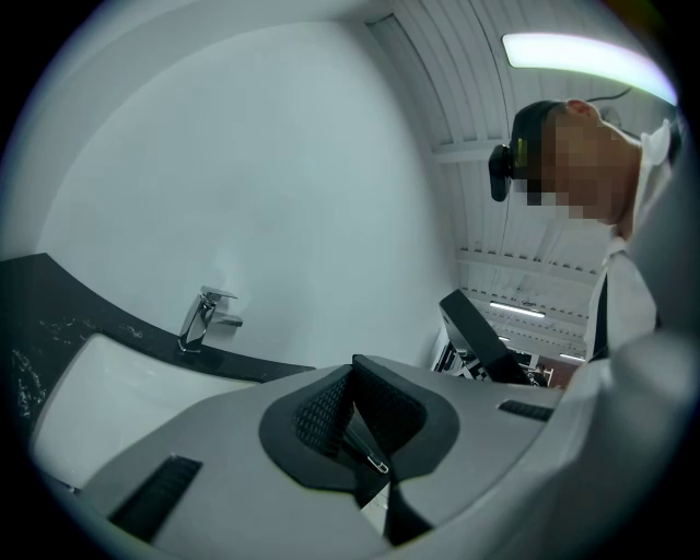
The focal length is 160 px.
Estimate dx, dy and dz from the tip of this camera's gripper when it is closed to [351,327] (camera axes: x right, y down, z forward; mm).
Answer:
(-6, 205, 714)

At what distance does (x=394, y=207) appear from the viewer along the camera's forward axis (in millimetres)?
920

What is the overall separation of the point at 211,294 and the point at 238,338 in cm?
19.7

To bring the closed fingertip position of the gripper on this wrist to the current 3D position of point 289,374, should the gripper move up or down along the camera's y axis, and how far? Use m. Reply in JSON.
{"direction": "down", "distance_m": 0.278}

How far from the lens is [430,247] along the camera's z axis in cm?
147.7

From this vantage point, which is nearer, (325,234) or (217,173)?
(217,173)

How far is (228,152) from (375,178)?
65.6cm

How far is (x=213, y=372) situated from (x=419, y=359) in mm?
2234

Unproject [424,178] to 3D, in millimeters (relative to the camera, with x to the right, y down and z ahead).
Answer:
(607, -814, 1179)

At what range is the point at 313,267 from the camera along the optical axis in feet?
1.98

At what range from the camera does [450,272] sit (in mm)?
2318

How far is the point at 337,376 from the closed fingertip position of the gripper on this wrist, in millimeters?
27

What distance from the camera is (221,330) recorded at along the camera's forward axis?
400mm

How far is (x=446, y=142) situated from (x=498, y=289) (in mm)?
3005

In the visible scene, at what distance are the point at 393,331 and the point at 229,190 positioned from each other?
1.24 meters

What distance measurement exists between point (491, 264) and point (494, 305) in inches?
49.06

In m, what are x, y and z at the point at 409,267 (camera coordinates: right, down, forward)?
(0.435, -0.073, 1.193)

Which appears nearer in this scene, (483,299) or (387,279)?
(387,279)

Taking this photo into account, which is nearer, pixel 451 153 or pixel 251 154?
pixel 251 154

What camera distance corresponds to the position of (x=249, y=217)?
411 millimetres

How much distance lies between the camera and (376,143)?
2.359ft

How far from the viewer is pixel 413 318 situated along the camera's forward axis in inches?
58.21

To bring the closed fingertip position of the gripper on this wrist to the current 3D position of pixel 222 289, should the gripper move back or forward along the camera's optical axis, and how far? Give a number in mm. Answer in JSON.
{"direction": "forward", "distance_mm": 282}

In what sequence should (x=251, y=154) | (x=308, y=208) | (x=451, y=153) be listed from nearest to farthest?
(x=251, y=154)
(x=308, y=208)
(x=451, y=153)

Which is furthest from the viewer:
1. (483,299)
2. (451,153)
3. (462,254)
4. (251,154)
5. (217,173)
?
(483,299)

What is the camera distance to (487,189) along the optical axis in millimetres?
1354

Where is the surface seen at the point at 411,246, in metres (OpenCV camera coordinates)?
(0.445, -0.226, 1.163)
